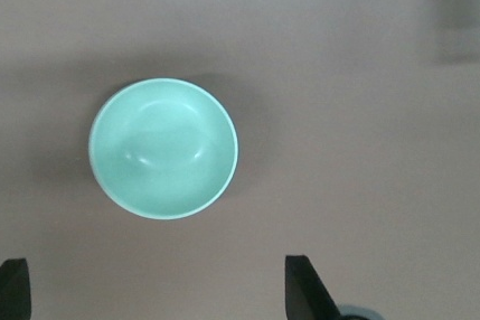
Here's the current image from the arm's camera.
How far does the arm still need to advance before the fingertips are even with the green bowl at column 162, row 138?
About 27.3 centimetres along the axis.
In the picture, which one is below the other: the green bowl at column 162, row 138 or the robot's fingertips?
In the picture, the robot's fingertips are below the green bowl at column 162, row 138.
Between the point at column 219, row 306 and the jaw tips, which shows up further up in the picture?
The jaw tips are further up in the picture.
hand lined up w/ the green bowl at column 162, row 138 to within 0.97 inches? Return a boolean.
true
